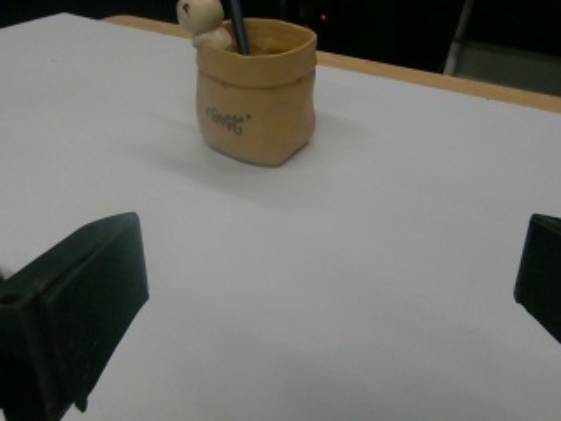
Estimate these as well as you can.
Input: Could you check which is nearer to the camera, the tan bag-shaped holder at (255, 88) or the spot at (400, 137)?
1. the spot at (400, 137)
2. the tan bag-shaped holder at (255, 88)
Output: 2. the tan bag-shaped holder at (255, 88)
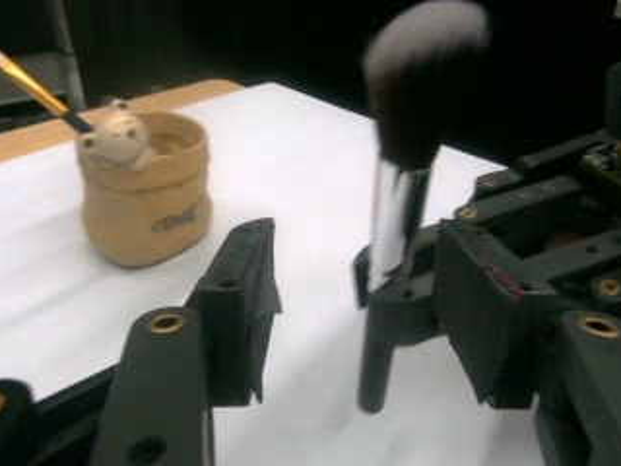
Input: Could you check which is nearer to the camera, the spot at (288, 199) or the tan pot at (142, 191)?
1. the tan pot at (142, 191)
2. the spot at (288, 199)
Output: 1. the tan pot at (142, 191)
